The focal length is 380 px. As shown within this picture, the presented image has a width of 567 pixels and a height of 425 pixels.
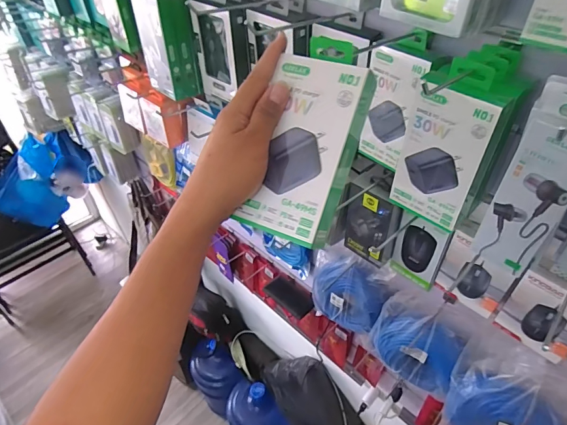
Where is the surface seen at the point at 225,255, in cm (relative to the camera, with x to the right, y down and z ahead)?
(-17.9, 13.6, 120.4)

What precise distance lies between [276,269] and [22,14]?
1175mm

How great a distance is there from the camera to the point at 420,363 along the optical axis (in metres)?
0.708

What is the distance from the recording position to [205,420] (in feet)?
5.678

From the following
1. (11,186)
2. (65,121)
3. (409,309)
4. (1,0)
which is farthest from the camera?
(11,186)

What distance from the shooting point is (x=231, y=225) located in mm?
1168

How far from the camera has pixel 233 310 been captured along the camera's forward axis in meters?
1.568

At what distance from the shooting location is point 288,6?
0.553 meters

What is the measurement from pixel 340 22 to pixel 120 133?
3.085 feet

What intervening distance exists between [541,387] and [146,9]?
34.25 inches

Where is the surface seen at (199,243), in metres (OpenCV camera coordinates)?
(-0.075, 0.028, 0.350)

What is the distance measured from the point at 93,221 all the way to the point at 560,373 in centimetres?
262.3

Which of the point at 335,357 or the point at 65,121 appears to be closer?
the point at 335,357

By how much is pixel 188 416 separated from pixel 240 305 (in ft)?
1.960

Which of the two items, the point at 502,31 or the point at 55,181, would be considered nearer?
the point at 502,31

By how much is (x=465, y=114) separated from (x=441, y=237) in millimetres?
226

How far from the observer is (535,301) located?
1.571 ft

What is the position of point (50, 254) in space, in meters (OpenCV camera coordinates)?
(-1.343, 0.241, 2.307)

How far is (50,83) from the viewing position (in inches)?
53.77

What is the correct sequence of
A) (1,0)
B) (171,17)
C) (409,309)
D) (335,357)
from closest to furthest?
(171,17), (409,309), (335,357), (1,0)

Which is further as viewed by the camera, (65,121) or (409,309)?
(65,121)

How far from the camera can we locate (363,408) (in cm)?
103.6

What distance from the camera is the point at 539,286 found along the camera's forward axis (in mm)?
465
